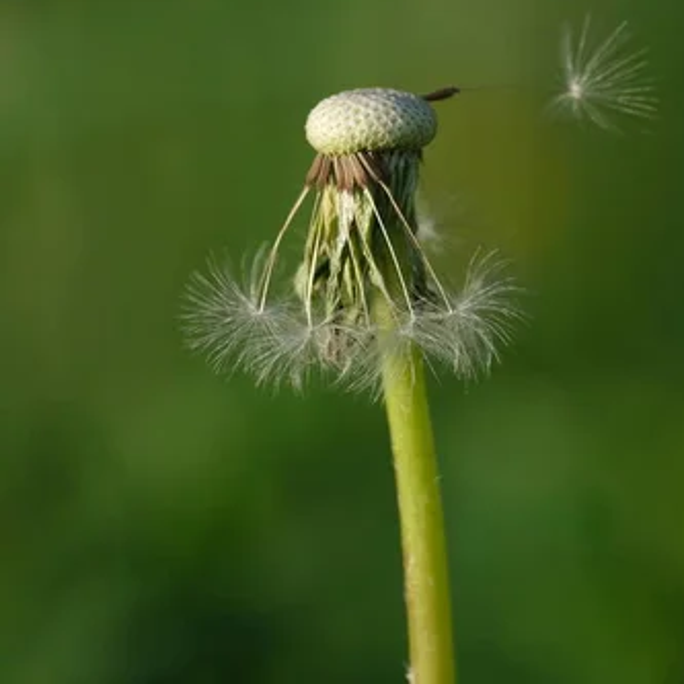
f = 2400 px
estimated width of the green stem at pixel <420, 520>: 0.003 m.
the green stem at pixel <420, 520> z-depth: 0.214 m.
